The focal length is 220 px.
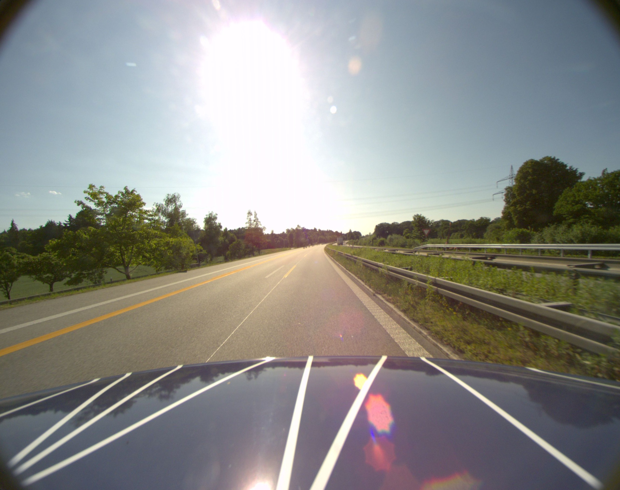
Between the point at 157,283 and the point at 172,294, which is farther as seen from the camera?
the point at 157,283

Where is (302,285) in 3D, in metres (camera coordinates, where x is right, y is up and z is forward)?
(-0.35, -1.55, 8.86)

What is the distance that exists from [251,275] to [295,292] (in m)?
5.21

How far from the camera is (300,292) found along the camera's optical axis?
7.53 metres

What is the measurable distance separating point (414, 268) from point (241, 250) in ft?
115

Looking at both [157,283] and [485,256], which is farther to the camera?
[485,256]

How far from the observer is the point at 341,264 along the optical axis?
15.6 metres

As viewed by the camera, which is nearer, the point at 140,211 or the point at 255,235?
the point at 140,211

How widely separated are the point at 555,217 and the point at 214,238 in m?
94.8

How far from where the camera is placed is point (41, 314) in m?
5.78

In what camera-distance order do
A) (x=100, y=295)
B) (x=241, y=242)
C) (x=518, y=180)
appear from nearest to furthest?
(x=100, y=295)
(x=241, y=242)
(x=518, y=180)

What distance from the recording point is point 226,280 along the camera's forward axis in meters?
10.7

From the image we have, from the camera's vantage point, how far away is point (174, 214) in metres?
45.7

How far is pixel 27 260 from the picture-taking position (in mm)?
22806

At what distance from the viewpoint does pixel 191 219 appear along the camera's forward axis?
53077 mm

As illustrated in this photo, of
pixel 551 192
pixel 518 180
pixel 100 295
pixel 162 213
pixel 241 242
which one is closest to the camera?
pixel 100 295

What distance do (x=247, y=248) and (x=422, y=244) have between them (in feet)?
106

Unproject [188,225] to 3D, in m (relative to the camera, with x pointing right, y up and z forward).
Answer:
(-28.52, 5.16, 50.78)

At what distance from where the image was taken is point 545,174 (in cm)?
6215

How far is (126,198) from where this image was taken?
14520 millimetres

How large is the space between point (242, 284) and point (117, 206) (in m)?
11.4

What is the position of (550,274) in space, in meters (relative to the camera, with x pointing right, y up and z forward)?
(4.23, -0.47, 3.85)

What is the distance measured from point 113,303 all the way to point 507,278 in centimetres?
1064
